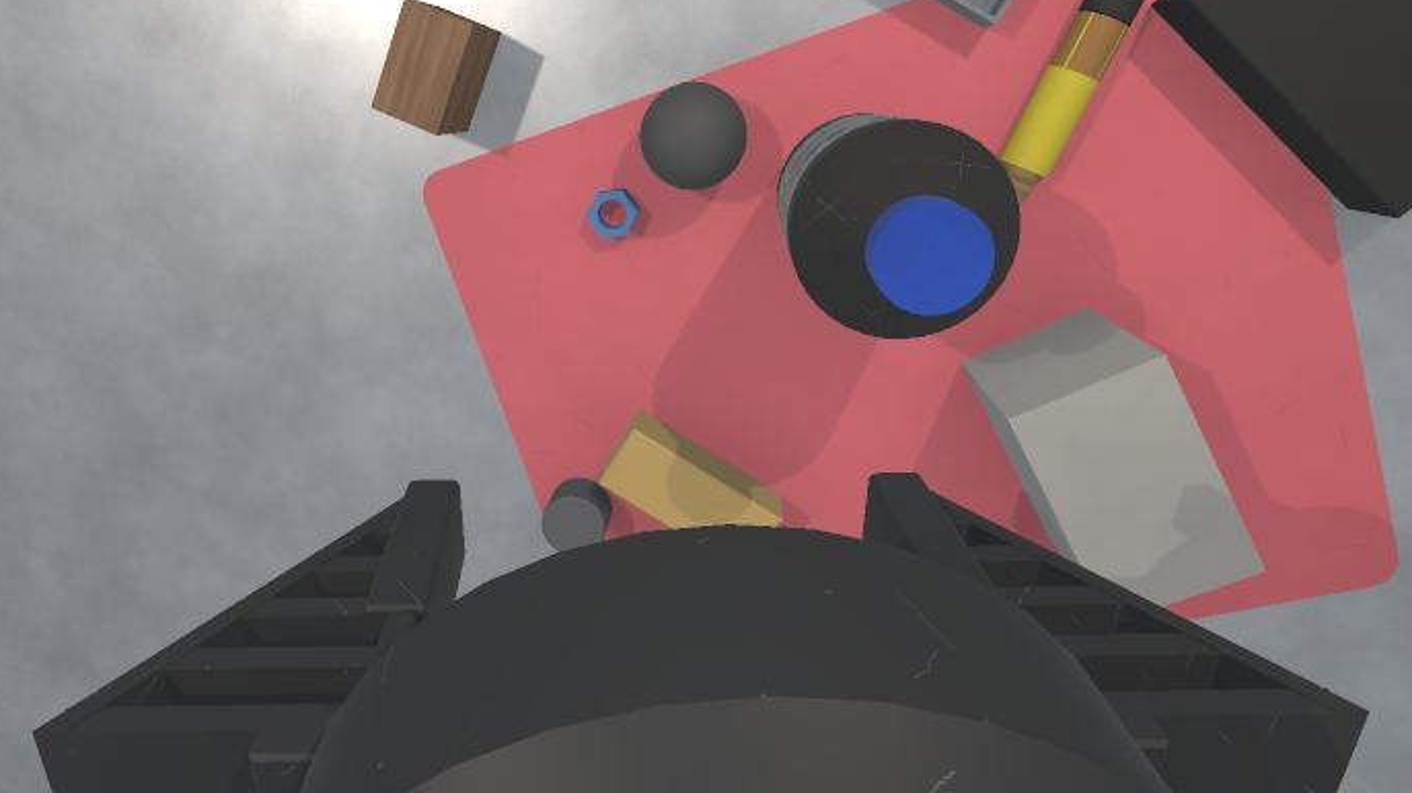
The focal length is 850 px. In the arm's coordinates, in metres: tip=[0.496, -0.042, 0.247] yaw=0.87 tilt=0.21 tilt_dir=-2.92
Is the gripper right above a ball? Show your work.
Ball: pixel (693, 136)
Spot straight below the gripper: (714, 243)
Error right in the picture ≈ -0.007 m
Error up in the picture ≈ 0.047 m
Picture right, in the arm's axes = (cos(yaw), sin(yaw)) = (cos(0.87), sin(0.87)) = (0.645, 0.764)
Picture up, in the arm's axes = (-sin(yaw), cos(yaw)) = (-0.764, 0.645)
Move = error right × picture right + error up × picture up = -0.007 × (0.645, 0.764) + 0.047 × (-0.764, 0.645) = (-0.040, 0.025) m
Target = tip + move = (0.496, -0.042) + (-0.040, 0.025) = (0.456, -0.017) m
Distance to move = √((-0.040)² + 0.025²) = 0.047 m
Lined up (within 0.02 m)? 0.047 ≥ 0.02, so no
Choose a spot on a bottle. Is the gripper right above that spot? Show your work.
Bottle: pixel (897, 227)
Spot straight below the gripper: (714, 243)
Error right in the picture ≈ 0.050 m
Error up in the picture ≈ 0.029 m
Picture right, in the arm's axes = (cos(yaw), sin(yaw)) = (cos(0.87), sin(0.87)) = (0.645, 0.764)
Picture up, in the arm's axes = (-sin(yaw), cos(yaw)) = (-0.764, 0.645)
Move = error right × picture right + error up × picture up = 0.050 × (0.645, 0.764) + 0.029 × (-0.764, 0.645) = (0.010, 0.057) m
Target = tip + move = (0.496, -0.042) + (0.010, 0.057) = (0.506, 0.015) m
Distance to move = √(0.010² + 0.057²) = 0.058 m
Lined up (within 0.02 m)? 0.058 ≥ 0.02, so no
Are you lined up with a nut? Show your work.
Nut: pixel (599, 218)
Spot straight below the gripper: (714, 243)
Error right in the picture ≈ -0.049 m
Error up in the picture ≈ 0.012 m
Picture right, in the arm's axes = (cos(yaw), sin(yaw)) = (cos(0.87), sin(0.87)) = (0.645, 0.764)
Picture up, in the arm's axes = (-sin(yaw), cos(yaw)) = (-0.764, 0.645)
Move = error right × picture right + error up × picture up = -0.049 × (0.645, 0.764) + 0.012 × (-0.764, 0.645) = (-0.041, -0.030) m
Target = tip + move = (0.496, -0.042) + (-0.041, -0.030) = (0.455, -0.072) m
Distance to move = √((-0.041)² + (-0.030)²) = 0.051 m
Lined up (within 0.02 m)? 0.051 ≥ 0.02, so no
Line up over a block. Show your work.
Block: pixel (683, 481)
Spot straight below the gripper: (714, 243)
Error right in the picture ≈ -0.011 m
Error up in the picture ≈ -0.101 m
Picture right, in the arm's axes = (cos(yaw), sin(yaw)) = (cos(0.87), sin(0.87)) = (0.645, 0.764)
Picture up, in the arm's axes = (-sin(yaw), cos(yaw)) = (-0.764, 0.645)
Move = error right × picture right + error up × picture up = -0.011 × (0.645, 0.764) + (-0.101) × (-0.764, 0.645) = (0.070, -0.074) m
Target = tip + move = (0.496, -0.042) + (0.070, -0.074) = (0.566, -0.116) m
Distance to move = √(0.070² + (-0.074)²) = 0.102 m
Lined up to begin with (within 0.02 m)? 0.102 ≥ 0.02, so no
